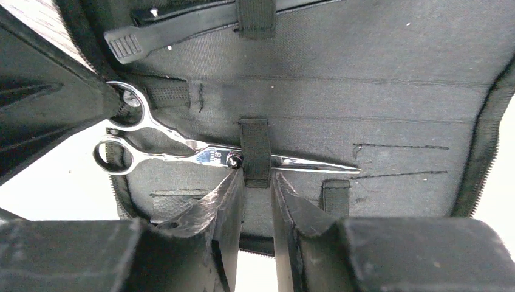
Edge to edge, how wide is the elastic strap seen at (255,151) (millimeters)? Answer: Best guess: 16 millimeters.
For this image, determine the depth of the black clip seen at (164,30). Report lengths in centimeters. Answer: That's 11.6 centimeters.
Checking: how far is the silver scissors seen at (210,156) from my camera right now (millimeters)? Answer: About 150 millimeters.
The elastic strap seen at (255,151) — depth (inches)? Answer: It's 5.8 inches away.
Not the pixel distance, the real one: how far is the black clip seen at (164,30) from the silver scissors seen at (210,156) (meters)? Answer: Somewhere around 0.068 meters.
